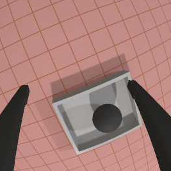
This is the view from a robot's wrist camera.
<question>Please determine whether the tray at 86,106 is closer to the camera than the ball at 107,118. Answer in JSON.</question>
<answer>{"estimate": false}</answer>
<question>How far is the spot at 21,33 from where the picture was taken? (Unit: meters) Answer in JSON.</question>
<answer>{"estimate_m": 0.227}</answer>
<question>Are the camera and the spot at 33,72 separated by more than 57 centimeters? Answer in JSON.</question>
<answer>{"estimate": false}</answer>
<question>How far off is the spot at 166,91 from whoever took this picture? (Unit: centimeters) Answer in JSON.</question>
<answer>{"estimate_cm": 31.3}</answer>
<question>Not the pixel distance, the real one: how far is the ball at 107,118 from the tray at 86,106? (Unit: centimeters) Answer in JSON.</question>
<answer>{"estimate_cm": 5.9}</answer>
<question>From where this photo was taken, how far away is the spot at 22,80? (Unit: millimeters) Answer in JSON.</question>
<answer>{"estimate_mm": 247}</answer>
